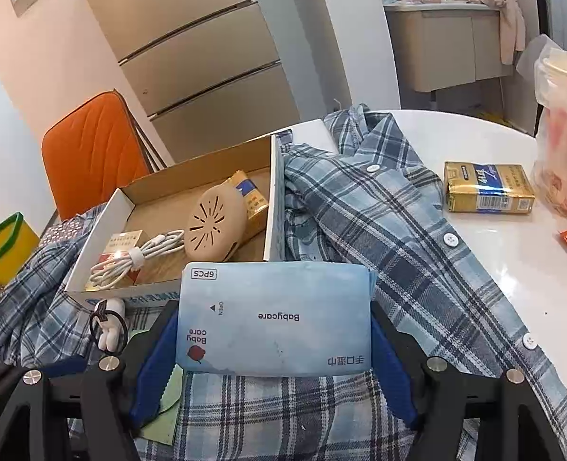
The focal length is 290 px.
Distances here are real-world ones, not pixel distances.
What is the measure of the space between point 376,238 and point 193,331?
0.138 metres

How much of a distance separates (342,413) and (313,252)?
0.130 meters

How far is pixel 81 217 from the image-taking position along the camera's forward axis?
1.446 feet

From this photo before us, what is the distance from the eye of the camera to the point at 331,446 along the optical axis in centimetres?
12.8

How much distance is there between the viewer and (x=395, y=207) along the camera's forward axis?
0.223m

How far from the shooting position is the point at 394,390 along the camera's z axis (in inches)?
2.92

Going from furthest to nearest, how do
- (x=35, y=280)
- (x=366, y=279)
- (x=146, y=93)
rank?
(x=146, y=93) → (x=35, y=280) → (x=366, y=279)

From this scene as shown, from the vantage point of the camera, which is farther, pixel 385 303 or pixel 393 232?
pixel 393 232

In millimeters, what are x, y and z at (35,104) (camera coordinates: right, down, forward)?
(-1421, -726, 1102)

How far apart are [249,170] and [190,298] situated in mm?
268

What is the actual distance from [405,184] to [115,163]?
1.696 feet

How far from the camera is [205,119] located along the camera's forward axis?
0.977 meters

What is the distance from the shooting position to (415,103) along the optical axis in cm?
152.4

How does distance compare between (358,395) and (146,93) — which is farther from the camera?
(146,93)

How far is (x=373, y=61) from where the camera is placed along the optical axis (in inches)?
39.27

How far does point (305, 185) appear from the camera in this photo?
0.264 m

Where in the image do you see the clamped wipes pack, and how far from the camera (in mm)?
(276, 323), 99 mm

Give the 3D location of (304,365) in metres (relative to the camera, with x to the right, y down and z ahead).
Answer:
(0.008, 0.047, 0.095)

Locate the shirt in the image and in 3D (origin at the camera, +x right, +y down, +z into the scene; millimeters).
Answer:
[392,240], at (73, 7, 185)
